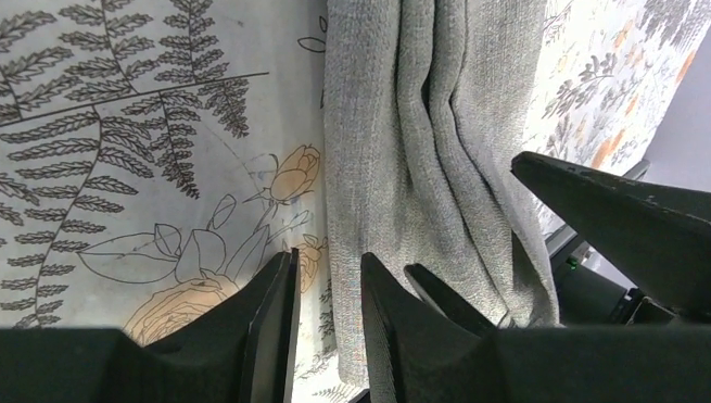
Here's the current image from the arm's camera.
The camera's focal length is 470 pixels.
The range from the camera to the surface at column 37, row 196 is 8.5 centimeters.
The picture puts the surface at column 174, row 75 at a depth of 9.4 centimeters.
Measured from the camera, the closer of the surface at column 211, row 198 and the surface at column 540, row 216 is the surface at column 211, row 198.
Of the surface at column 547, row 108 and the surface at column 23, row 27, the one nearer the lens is the surface at column 23, row 27.
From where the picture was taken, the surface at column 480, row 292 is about 18.8 centimeters away.
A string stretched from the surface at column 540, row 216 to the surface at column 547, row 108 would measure 12.5 centimeters.
